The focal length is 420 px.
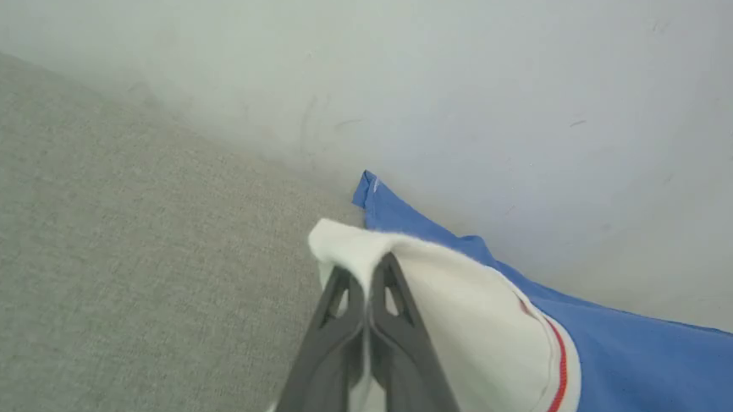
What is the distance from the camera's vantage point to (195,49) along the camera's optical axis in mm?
382

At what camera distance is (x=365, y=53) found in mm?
376

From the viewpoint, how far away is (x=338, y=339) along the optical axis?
0.246 feet

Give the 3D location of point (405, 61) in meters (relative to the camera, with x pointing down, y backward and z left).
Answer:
(-0.128, -0.378, -0.036)

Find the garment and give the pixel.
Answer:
(688, 391)

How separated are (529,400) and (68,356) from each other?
0.182 m

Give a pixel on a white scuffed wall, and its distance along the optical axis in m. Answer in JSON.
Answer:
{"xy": [519, 35], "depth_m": 0.358}

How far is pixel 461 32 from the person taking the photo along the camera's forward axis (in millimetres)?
360

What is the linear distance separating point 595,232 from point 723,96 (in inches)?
7.61

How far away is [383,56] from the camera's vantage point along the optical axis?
376 millimetres

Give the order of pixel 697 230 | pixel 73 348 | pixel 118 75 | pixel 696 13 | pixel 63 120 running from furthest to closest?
pixel 697 230 > pixel 118 75 > pixel 696 13 > pixel 63 120 > pixel 73 348

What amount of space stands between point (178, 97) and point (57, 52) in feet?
0.354

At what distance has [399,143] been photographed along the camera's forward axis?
0.434 meters

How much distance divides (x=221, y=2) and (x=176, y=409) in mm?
313

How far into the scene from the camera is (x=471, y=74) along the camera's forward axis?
1.252 feet

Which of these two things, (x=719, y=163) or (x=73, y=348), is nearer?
(x=73, y=348)

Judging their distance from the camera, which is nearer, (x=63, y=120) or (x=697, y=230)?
(x=63, y=120)

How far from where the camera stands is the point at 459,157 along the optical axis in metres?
0.442

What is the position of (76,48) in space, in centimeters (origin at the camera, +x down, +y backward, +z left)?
(-14.1, -38.4, 25.9)
